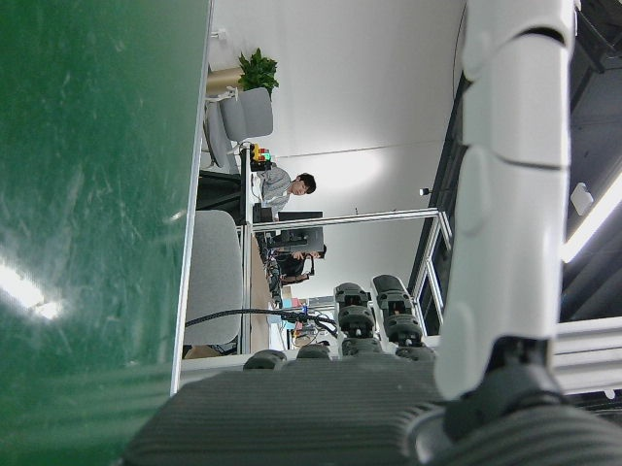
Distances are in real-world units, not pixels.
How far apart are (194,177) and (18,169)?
245 mm

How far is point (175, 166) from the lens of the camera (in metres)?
0.332

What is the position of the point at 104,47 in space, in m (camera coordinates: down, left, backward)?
(-0.097, 0.106, -0.229)

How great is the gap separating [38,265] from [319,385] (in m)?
0.122

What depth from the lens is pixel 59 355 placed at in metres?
0.167

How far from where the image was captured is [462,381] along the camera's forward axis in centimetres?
6.9

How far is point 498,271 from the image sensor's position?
0.218ft

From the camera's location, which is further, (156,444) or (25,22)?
(25,22)

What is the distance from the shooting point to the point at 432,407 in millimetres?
78

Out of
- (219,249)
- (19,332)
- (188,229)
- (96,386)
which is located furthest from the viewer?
(219,249)

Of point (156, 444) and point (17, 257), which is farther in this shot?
point (17, 257)

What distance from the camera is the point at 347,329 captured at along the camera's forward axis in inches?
8.31

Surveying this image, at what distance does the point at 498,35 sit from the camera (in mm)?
74

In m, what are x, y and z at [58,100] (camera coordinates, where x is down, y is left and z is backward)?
(-0.055, 0.102, -0.180)

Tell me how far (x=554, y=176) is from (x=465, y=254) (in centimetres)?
1.8

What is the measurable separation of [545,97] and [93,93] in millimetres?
204

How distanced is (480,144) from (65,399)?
170mm

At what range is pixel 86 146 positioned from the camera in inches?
7.88

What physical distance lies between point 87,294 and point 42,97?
81 millimetres

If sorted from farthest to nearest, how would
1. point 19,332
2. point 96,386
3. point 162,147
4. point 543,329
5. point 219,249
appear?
point 219,249, point 162,147, point 96,386, point 19,332, point 543,329

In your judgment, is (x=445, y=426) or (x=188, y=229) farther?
(x=188, y=229)

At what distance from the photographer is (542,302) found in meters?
0.065

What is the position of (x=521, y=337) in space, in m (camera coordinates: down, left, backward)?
(0.014, -0.030, -0.064)
